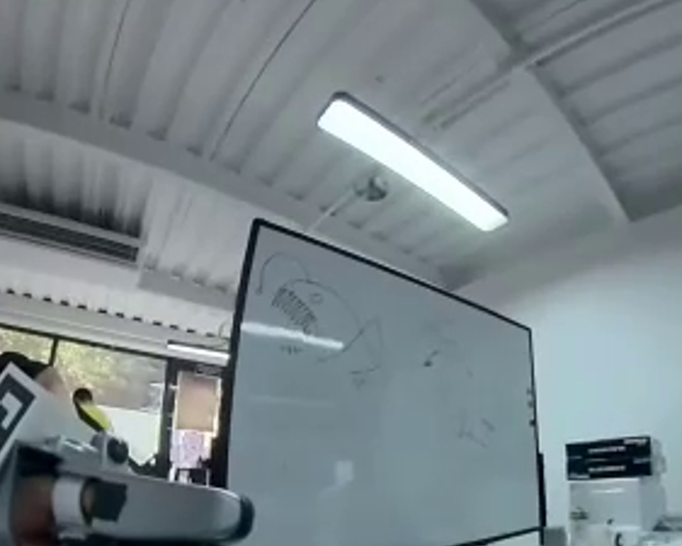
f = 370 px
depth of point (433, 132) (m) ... 2.10
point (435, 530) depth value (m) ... 0.88
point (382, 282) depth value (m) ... 1.18
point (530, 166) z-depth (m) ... 2.24
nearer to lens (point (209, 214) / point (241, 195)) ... point (241, 195)
